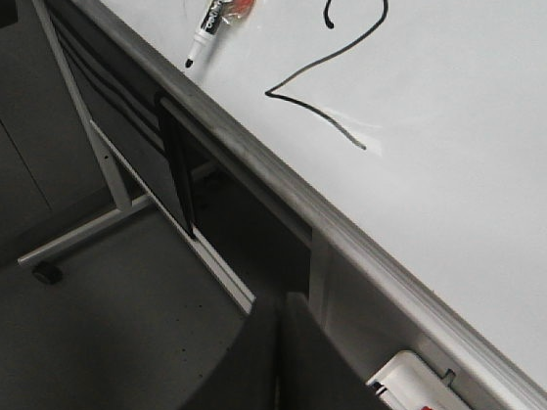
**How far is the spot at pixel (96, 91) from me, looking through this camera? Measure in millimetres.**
Roughly 774 millimetres

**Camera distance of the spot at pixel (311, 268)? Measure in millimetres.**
Roughly 451 millimetres

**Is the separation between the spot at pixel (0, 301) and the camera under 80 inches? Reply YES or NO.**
YES

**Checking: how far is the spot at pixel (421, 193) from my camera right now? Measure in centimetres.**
Roughly 26.7 centimetres

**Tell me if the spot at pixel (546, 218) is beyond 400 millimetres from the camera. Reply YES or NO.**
NO

